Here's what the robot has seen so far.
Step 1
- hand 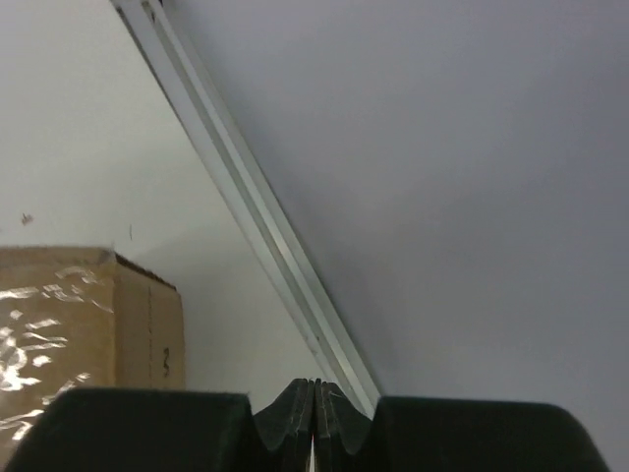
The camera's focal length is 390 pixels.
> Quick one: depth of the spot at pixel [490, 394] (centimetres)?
Around 28.6 cm
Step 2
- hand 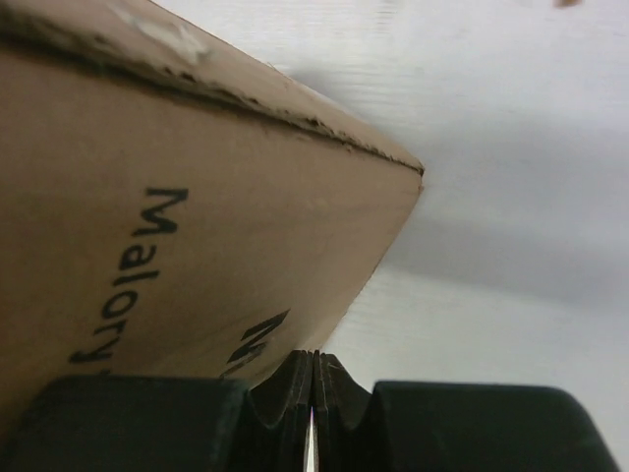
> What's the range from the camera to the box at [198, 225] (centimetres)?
Around 6.7 cm
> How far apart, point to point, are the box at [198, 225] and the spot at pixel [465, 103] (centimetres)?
Around 15.4 cm
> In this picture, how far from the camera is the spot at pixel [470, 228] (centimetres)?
Around 18.9 cm
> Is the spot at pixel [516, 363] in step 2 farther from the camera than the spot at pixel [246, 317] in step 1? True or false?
False
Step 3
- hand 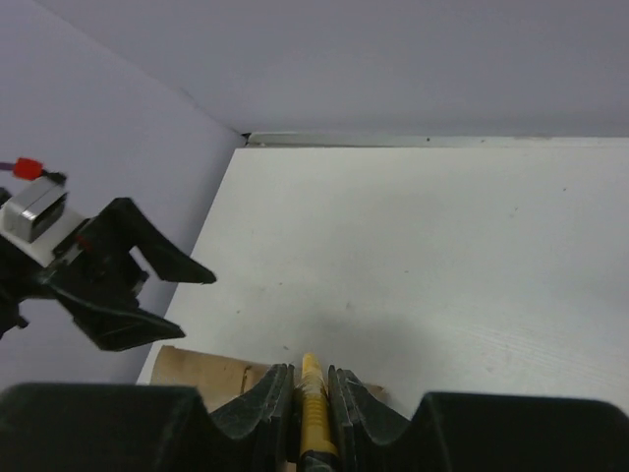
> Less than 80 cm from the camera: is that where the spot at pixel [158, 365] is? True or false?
True
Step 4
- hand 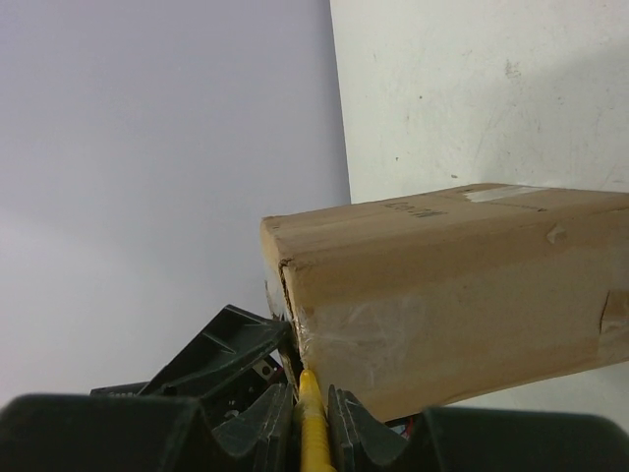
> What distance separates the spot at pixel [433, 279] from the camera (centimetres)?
Around 17.5 cm
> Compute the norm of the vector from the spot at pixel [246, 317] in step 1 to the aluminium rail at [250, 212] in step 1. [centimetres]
Around 9.9 cm
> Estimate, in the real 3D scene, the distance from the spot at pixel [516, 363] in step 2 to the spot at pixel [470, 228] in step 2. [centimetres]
Around 7.6 cm
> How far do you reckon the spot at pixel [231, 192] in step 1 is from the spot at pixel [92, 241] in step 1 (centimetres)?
Around 12.9 cm
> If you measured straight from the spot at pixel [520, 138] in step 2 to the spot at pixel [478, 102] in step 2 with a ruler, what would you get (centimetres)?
Around 2.5 cm
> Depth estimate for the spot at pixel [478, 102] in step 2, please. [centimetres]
Around 17.6 cm
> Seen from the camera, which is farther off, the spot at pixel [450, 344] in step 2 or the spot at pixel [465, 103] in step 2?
The spot at pixel [450, 344] in step 2
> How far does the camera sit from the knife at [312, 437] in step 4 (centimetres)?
Around 9.3 cm
